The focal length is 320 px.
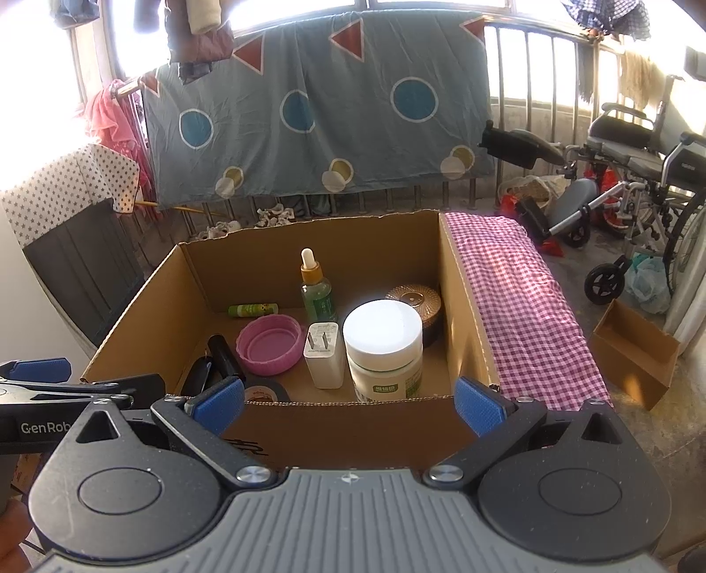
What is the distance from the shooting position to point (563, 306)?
32.3 cm

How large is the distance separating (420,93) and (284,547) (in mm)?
1497

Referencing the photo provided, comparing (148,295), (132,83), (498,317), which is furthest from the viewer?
(132,83)

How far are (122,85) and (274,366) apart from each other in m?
1.876

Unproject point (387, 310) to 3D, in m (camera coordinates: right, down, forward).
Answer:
(0.024, 0.006, 0.217)

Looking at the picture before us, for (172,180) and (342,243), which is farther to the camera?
(172,180)

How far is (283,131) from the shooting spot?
1.321m

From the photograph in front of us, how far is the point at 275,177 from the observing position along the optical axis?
1471mm

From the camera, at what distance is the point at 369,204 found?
160.5 centimetres

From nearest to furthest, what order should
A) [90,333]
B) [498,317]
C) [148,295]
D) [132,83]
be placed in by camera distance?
[148,295]
[498,317]
[90,333]
[132,83]

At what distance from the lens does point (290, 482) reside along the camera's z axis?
5.4 centimetres

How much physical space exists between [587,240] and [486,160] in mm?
597

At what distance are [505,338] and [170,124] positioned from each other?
66.99 inches

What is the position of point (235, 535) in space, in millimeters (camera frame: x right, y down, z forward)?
(-18, 36, 39)

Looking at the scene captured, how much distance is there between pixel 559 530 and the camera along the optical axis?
3.6 cm

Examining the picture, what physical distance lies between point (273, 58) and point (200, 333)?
4.313 feet

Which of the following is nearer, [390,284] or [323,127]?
[390,284]

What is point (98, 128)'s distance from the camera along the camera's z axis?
114.6cm

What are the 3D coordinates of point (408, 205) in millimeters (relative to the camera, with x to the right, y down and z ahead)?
(292, -485, 1597)

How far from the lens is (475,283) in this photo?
0.383 m

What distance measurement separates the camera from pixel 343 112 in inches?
49.68

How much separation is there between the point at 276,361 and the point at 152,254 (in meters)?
1.596
